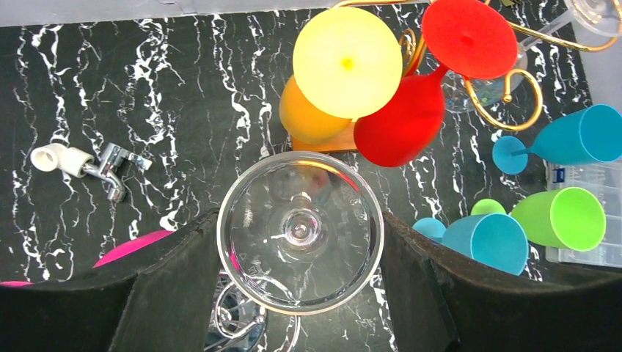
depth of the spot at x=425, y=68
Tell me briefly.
Estimated at 23.4 inches.

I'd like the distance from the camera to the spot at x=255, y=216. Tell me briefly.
5.4 inches.

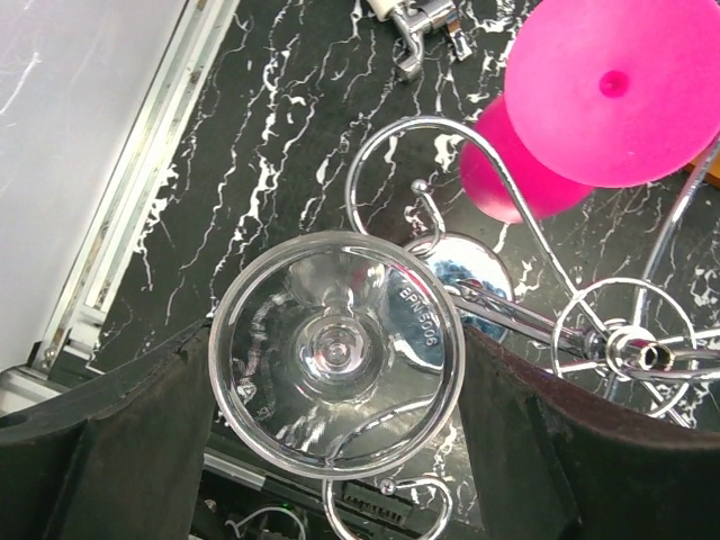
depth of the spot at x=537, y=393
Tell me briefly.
Estimated at 3.6 inches.

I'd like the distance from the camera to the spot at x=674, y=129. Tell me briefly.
6.7 inches.

